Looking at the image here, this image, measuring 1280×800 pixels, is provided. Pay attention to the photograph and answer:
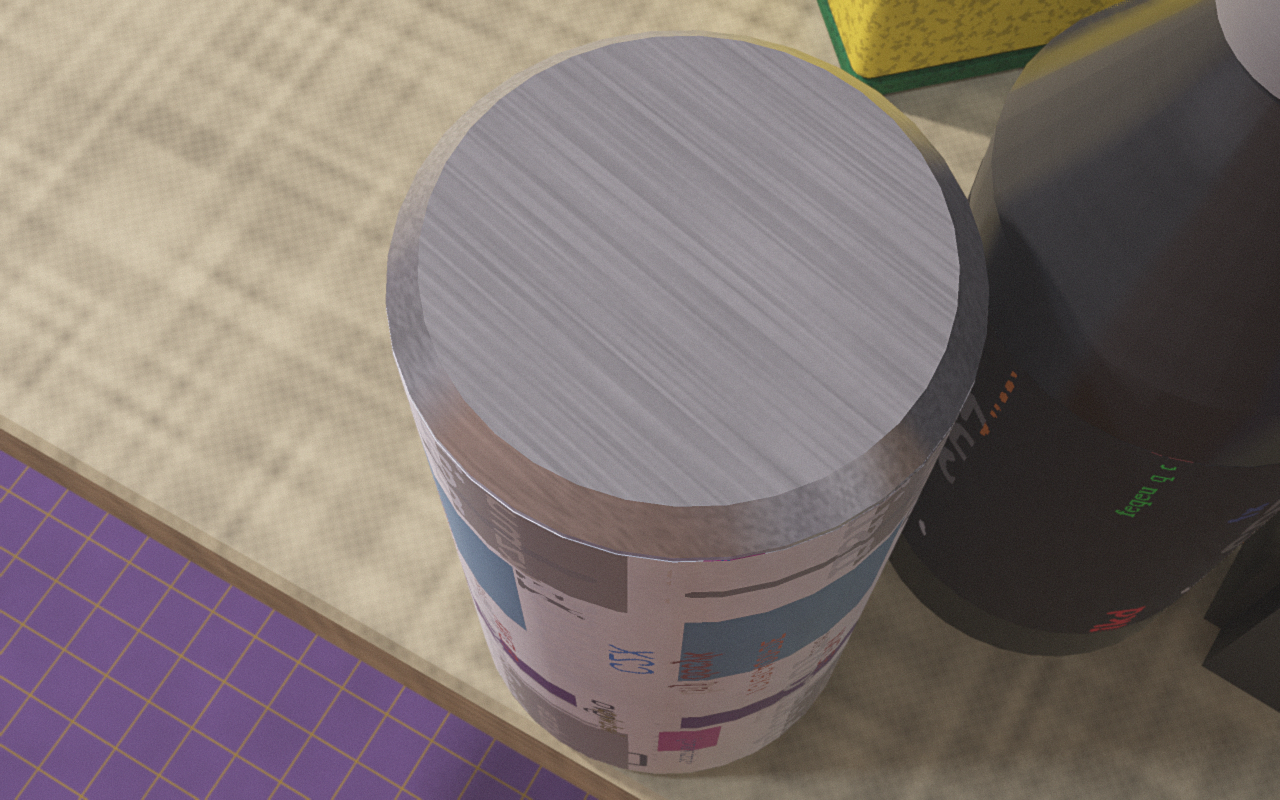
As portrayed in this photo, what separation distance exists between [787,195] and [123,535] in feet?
2.864

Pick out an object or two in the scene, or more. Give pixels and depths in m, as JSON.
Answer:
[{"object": "can", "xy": [681, 376], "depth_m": 0.153}]

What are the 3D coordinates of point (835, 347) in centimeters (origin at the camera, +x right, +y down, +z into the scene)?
(2.0, -0.5, 15.5)

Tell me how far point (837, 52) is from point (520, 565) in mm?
184

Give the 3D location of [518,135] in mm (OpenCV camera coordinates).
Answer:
(-14, -29, 165)

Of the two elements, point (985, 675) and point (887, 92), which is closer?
point (985, 675)

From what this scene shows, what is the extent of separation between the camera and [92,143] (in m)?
0.310

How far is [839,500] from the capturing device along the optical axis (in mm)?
150

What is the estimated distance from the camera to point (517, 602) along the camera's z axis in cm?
18.6

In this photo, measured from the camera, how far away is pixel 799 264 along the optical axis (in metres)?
0.159

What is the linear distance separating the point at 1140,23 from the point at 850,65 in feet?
0.476

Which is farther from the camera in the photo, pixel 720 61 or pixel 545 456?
pixel 720 61

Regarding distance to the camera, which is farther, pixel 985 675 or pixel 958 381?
pixel 985 675

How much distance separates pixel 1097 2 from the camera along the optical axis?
0.304 m

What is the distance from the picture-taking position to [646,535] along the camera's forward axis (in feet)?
0.487

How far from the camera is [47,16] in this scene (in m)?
0.324

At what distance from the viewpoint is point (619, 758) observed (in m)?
0.245

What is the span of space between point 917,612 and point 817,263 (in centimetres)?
12.6
